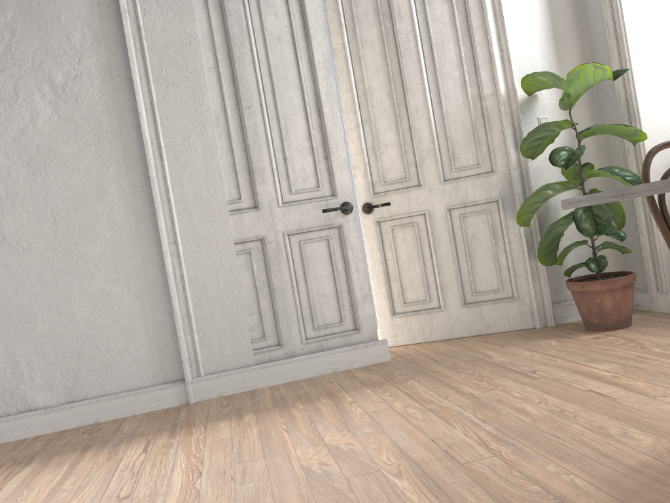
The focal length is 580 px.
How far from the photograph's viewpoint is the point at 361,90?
159 inches

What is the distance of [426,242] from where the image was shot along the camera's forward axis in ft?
13.1

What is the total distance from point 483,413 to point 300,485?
2.71 feet

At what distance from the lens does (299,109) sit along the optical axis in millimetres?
3620

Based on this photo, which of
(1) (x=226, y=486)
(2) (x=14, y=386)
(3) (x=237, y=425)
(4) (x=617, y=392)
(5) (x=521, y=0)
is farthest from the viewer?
(5) (x=521, y=0)

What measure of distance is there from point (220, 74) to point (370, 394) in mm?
2086

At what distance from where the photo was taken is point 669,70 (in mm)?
3660

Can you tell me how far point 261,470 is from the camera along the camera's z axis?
2.11 meters

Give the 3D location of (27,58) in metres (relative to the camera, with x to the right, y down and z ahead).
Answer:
(-1.74, -1.12, 3.29)

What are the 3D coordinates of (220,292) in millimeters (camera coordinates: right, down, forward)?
(-682, 215, 3468)

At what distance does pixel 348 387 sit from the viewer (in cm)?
313

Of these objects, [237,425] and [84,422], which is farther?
[84,422]

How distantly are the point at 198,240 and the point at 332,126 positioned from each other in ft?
3.57

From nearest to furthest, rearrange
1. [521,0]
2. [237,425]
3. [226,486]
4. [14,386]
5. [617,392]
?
[226,486] → [617,392] → [237,425] → [14,386] → [521,0]

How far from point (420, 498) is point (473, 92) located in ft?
9.62

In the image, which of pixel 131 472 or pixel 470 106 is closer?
pixel 131 472

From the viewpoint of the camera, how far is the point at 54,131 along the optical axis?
331 cm

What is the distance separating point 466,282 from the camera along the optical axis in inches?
156

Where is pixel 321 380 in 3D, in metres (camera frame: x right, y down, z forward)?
(-0.08, 0.73, 3.40)

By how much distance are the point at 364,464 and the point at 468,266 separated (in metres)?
2.21

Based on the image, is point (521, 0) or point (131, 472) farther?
point (521, 0)

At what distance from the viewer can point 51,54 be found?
130 inches

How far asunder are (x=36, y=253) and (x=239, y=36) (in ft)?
5.71
